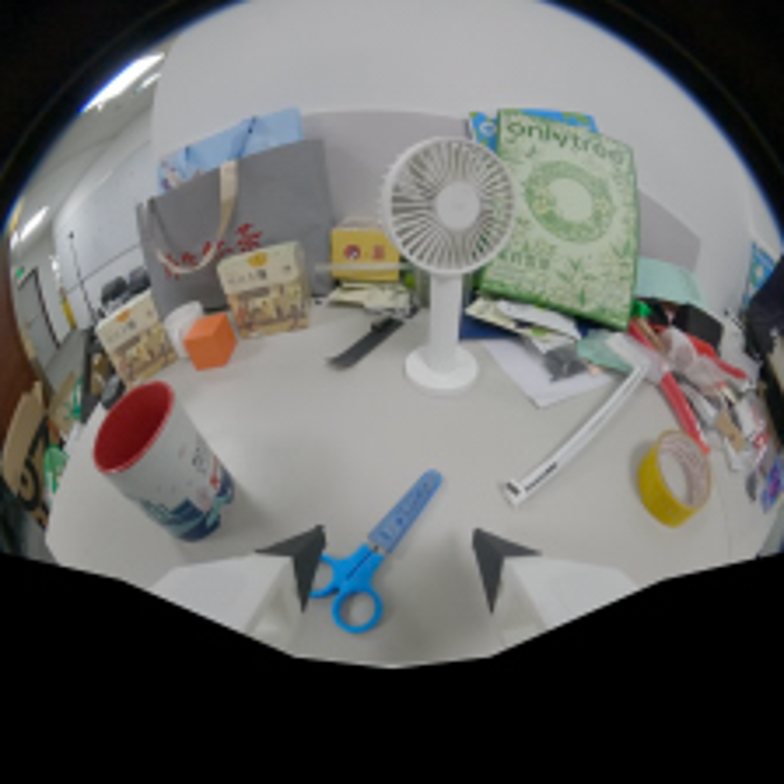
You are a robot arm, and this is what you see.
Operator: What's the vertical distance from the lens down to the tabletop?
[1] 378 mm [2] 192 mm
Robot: 2
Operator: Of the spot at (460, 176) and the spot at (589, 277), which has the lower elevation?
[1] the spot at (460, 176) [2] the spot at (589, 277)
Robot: 2
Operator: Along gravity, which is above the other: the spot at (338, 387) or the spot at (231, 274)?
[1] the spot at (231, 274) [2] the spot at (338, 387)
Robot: 1
